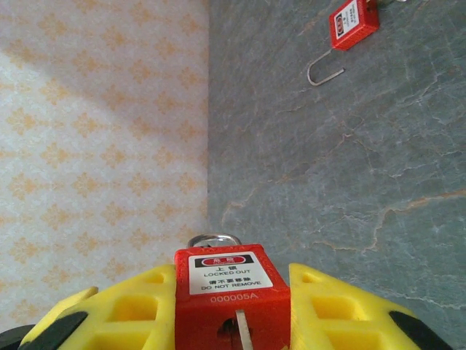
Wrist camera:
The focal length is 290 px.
The red padlock @ <231, 290> is located 0.7 cm from the end effector's fingertips.
